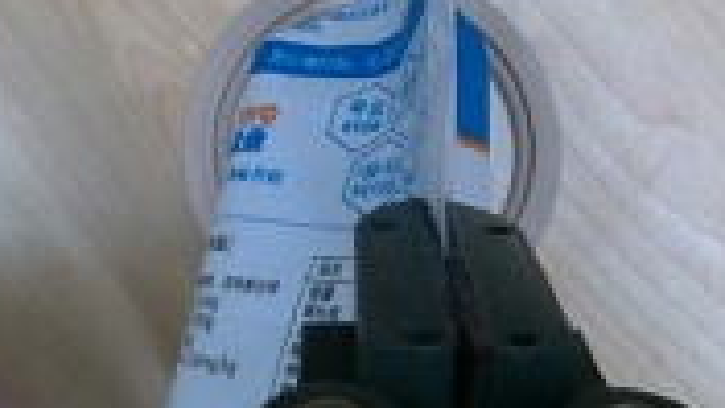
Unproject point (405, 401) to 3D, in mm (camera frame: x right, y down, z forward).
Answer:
(4, 18, 81)

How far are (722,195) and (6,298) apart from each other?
8.92 inches

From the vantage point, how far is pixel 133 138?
27.4cm

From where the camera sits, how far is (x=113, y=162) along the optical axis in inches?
10.77

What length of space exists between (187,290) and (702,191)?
0.17 metres

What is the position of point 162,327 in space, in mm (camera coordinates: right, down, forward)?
(-61, 38, 272)

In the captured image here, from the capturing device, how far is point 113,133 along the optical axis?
27.4 centimetres

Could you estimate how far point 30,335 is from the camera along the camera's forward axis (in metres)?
0.27

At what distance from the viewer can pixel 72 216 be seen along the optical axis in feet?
0.89

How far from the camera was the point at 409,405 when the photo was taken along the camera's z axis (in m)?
0.08

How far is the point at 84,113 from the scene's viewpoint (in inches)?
10.78

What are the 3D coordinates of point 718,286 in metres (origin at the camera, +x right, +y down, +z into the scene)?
(0.114, 0.027, 0.287)

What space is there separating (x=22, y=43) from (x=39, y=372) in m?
0.10

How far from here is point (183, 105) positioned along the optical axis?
0.28 m

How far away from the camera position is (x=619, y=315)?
284mm

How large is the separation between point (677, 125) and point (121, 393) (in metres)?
0.19

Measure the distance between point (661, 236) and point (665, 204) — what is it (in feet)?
0.04
